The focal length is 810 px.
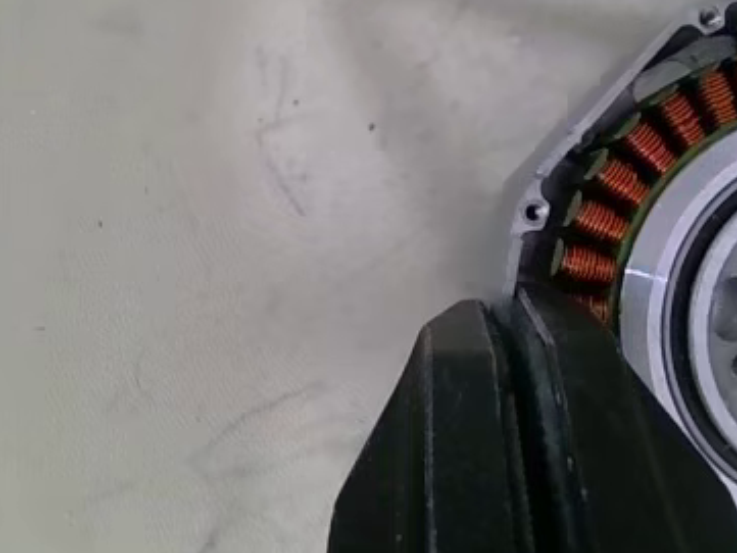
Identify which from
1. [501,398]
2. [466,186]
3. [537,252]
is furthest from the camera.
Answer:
[466,186]

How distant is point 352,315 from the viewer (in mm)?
141

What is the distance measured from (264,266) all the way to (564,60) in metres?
0.065

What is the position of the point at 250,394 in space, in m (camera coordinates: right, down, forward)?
(-0.020, 0.020, 0.142)

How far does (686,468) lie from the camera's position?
0.064m

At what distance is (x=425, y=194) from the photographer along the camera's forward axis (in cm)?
14.1

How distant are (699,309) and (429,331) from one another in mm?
39

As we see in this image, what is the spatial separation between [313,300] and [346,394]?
17 millimetres

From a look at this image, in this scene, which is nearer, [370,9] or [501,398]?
[501,398]

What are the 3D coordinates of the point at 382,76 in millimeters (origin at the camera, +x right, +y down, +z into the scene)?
(3, -36, 144)

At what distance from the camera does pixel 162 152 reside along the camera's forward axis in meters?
0.147

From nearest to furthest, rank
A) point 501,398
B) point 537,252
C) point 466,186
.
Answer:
point 501,398
point 537,252
point 466,186

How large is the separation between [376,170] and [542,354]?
7.3 cm

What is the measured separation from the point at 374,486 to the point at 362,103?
9.2 centimetres

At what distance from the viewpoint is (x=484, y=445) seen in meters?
0.066

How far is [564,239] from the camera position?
0.348 ft

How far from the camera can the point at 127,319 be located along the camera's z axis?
0.146 m

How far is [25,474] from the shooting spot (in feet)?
0.480

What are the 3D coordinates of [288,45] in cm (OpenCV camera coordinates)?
(-1.4, -4.2, 14.6)

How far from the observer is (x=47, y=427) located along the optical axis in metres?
0.146

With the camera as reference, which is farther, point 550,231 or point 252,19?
point 252,19

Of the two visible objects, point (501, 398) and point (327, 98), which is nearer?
point (501, 398)

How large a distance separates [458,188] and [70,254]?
0.070 m
